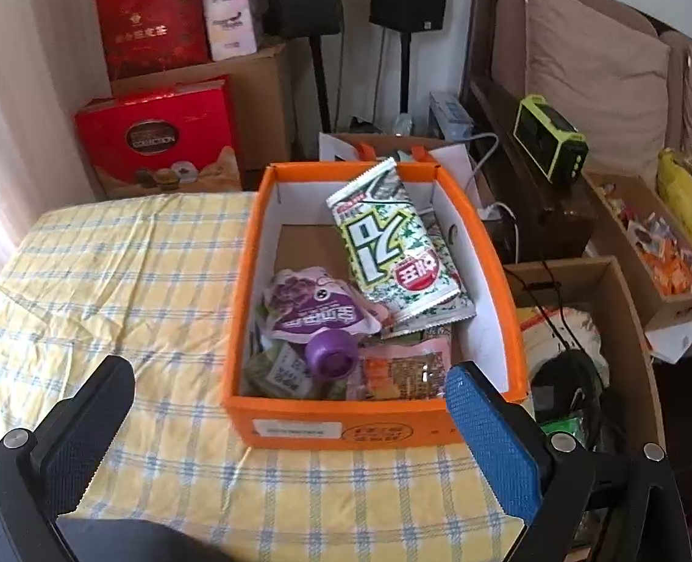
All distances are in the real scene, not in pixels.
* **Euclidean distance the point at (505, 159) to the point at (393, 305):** 54 centimetres.
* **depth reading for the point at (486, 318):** 27 centimetres.
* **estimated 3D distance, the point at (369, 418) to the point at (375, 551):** 10 centimetres.
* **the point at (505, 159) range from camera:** 67 centimetres.
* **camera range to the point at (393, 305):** 30 centimetres.
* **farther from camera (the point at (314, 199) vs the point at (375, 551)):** The point at (314, 199).
